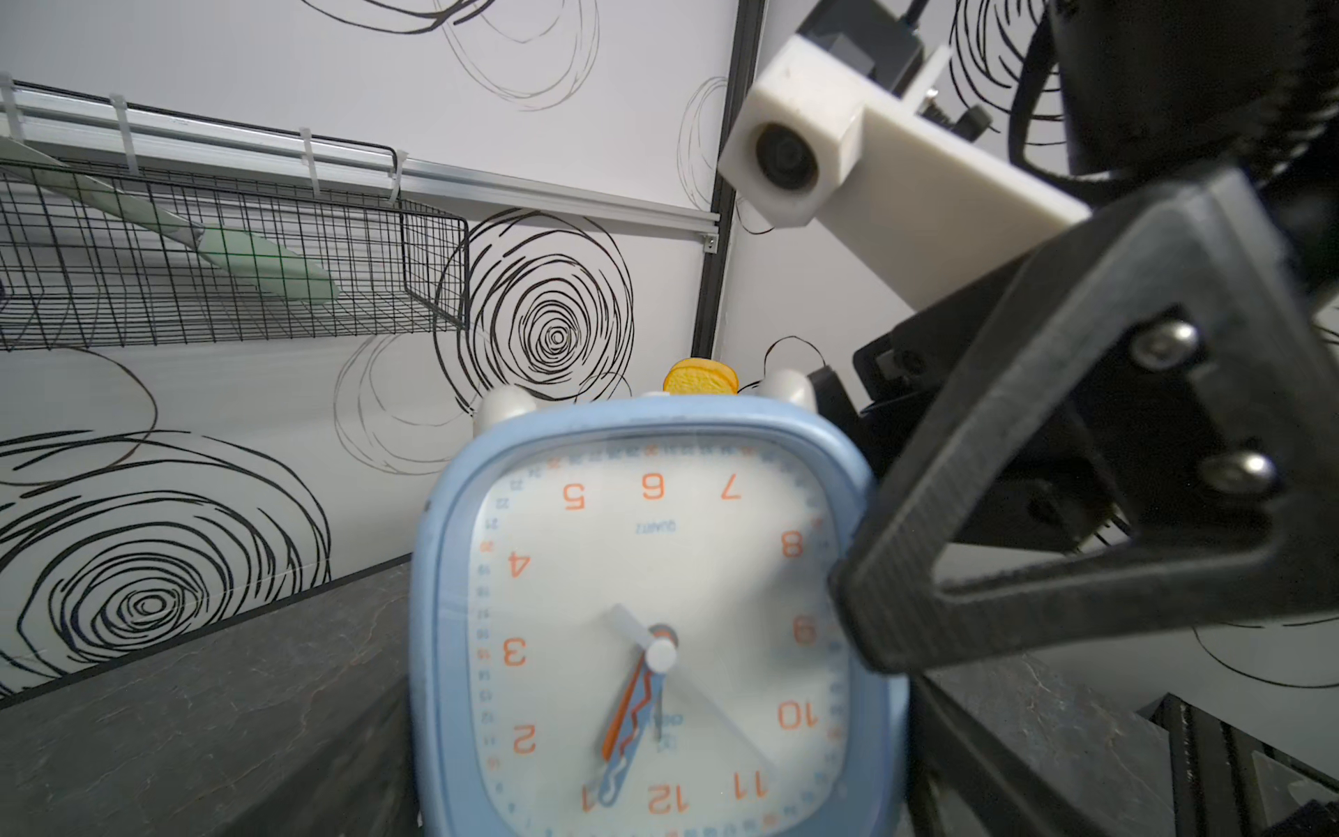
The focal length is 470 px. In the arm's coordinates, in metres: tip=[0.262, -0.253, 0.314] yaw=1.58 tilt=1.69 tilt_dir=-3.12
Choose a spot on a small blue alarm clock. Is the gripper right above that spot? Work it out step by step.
Small blue alarm clock: pixel (644, 690)
Spot straight below the gripper: (665, 688)
Error right in the image ≈ -0.005 m
Error up in the image ≈ -0.008 m
Image right, in the arm's axes = (cos(yaw), sin(yaw)) = (cos(1.58), sin(1.58)) = (-0.009, 1.000)
Image up, in the arm's axes = (-sin(yaw), cos(yaw)) = (-1.000, -0.009)
Move = error right × image right + error up × image up = -0.005 × (-0.009, 1.000) + (-0.008) × (-1.000, -0.009) = (0.008, -0.005) m
Goal = tip + move = (0.262, -0.253) + (0.008, -0.005) = (0.270, -0.258) m
Distance to move = √(0.008² + (-0.005)²) = 0.009 m
Lined up (within 0.02 m)? 0.009 < 0.02, so yes
